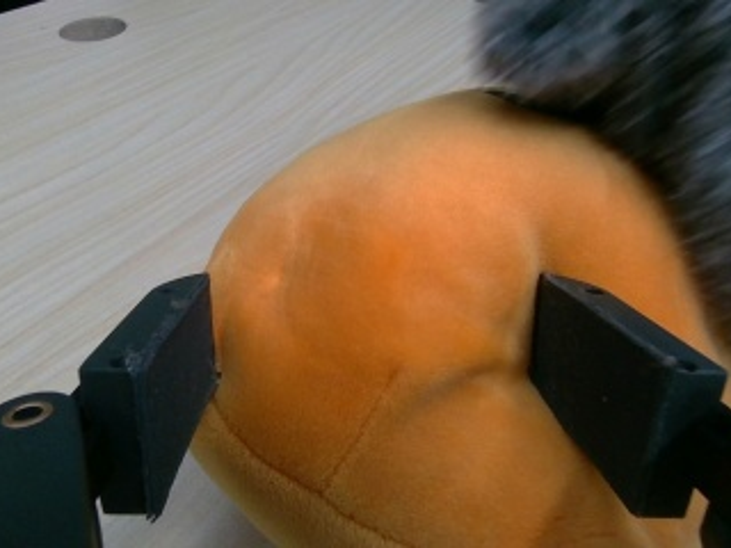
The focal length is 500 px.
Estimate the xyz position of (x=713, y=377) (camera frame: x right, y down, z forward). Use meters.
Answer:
(0.046, 0.014, 0.069)

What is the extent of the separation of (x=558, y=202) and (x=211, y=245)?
0.156m

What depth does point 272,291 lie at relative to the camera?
0.095 meters

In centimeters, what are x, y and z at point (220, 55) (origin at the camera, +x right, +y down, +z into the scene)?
(-10.3, -15.4, 34.2)

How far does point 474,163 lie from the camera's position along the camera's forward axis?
0.324ft

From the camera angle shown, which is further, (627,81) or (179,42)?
(179,42)

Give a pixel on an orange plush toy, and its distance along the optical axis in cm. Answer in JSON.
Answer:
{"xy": [416, 332], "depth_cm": 8.8}

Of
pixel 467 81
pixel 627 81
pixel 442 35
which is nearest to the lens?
pixel 627 81

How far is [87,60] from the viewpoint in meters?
0.329

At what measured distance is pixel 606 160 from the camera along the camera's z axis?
0.100m

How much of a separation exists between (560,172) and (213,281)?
73 mm

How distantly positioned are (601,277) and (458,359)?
0.107ft

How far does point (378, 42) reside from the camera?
1.213 feet

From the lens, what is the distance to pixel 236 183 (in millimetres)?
245

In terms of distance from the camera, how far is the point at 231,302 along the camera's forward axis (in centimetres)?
9.7

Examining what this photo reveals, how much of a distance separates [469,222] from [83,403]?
2.74 inches

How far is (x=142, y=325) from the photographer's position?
0.241 feet

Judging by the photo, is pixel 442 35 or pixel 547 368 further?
pixel 442 35
